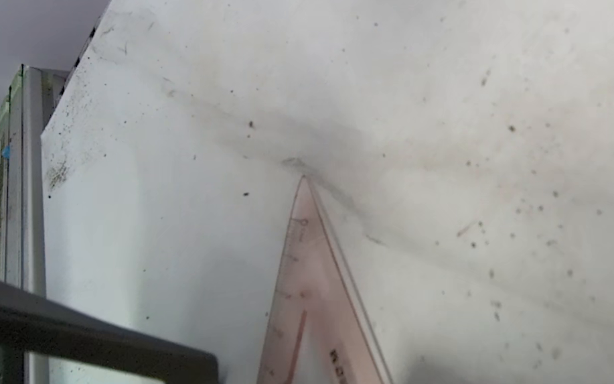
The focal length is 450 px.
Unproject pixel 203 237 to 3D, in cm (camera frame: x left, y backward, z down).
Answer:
(3.7, -17.8, 1.5)

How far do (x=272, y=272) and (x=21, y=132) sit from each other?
0.34 metres

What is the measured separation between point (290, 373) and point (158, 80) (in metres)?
0.16

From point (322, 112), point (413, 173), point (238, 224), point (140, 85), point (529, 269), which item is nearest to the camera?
point (529, 269)

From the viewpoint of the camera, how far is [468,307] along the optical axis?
9.4 centimetres

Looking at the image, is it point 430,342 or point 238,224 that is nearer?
point 430,342

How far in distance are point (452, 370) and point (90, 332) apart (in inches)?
4.17

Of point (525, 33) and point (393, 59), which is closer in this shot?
point (525, 33)

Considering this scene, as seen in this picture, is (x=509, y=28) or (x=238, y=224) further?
(x=238, y=224)

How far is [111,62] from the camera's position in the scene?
0.959 ft

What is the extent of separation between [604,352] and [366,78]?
0.09 metres

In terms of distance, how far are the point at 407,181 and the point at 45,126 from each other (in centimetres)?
36.4

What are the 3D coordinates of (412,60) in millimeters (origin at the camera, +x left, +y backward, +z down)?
(-29, -118, -33)

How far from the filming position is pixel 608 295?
74mm

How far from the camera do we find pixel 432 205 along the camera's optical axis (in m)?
0.10

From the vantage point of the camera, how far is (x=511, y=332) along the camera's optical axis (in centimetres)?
8.6

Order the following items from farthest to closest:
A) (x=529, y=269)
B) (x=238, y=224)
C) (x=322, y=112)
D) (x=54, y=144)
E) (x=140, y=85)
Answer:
(x=54, y=144)
(x=140, y=85)
(x=238, y=224)
(x=322, y=112)
(x=529, y=269)

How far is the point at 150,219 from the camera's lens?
213 mm

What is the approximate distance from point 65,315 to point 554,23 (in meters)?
0.15

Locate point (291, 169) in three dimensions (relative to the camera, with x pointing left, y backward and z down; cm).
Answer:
(0.4, -14.8, -0.7)

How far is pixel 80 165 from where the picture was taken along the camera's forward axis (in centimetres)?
29.2

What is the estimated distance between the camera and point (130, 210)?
0.23m

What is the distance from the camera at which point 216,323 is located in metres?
0.16
